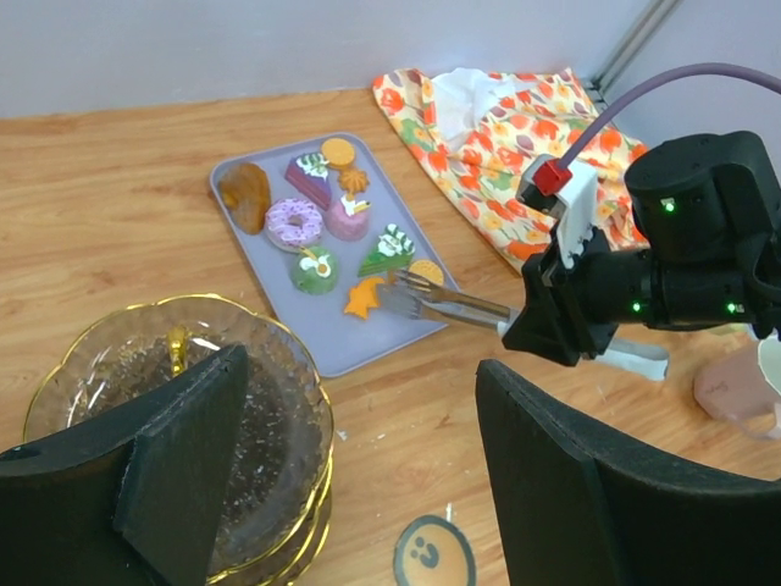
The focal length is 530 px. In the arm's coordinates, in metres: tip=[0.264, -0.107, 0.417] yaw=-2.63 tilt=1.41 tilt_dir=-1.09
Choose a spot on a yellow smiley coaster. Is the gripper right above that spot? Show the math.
Yellow smiley coaster: pixel (435, 562)
Going straight down, the gripper lands at: (297, 478)
Error right in the picture: about 0.164 m
Error up in the picture: about -0.021 m
Picture right, in the arm's axes = (cos(yaw), sin(yaw)) = (cos(-2.63), sin(-2.63)) = (-0.872, -0.490)
Picture up, in the arm's axes = (-sin(yaw), cos(yaw)) = (0.490, -0.872)
Move = error right * picture right + error up * picture up = 0.164 * (-0.872, -0.490) + (-0.021) * (0.490, -0.872) = (-0.153, -0.062) m
Target = tip + move = (0.264, -0.107) + (-0.153, -0.062) = (0.111, -0.169) m
Distance to move = sqrt((-0.153)^2 + (-0.062)^2) = 0.165 m
Lined up (within 0.02 m)? 0.165 >= 0.02, so no
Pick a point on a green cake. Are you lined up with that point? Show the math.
Green cake: pixel (316, 269)
Going straight down, the gripper lands at: (297, 478)
Error right in the picture: about 0.020 m
Error up in the picture: about 0.266 m
Picture right, in the arm's axes = (cos(yaw), sin(yaw)) = (cos(-2.63), sin(-2.63)) = (-0.872, -0.490)
Picture up, in the arm's axes = (-sin(yaw), cos(yaw)) = (0.490, -0.872)
Move = error right * picture right + error up * picture up = 0.020 * (-0.872, -0.490) + 0.266 * (0.490, -0.872) = (0.113, -0.242) m
Target = tip + move = (0.264, -0.107) + (0.113, -0.242) = (0.377, -0.349) m
Distance to move = sqrt(0.113^2 + (-0.242)^2) = 0.267 m
Lined up (within 0.02 m)? 0.267 >= 0.02, so no
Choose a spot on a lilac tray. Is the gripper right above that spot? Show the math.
Lilac tray: pixel (344, 341)
Going straight down, the gripper lands at: (297, 478)
Error right in the picture: about 0.062 m
Error up in the picture: about 0.199 m
Picture right, in the arm's axes = (cos(yaw), sin(yaw)) = (cos(-2.63), sin(-2.63)) = (-0.872, -0.490)
Picture up, in the arm's axes = (-sin(yaw), cos(yaw)) = (0.490, -0.872)
Move = error right * picture right + error up * picture up = 0.062 * (-0.872, -0.490) + 0.199 * (0.490, -0.872) = (0.043, -0.204) m
Target = tip + move = (0.264, -0.107) + (0.043, -0.204) = (0.307, -0.311) m
Distance to move = sqrt(0.043^2 + (-0.204)^2) = 0.208 m
Lined up (within 0.02 m)? 0.208 >= 0.02, so no
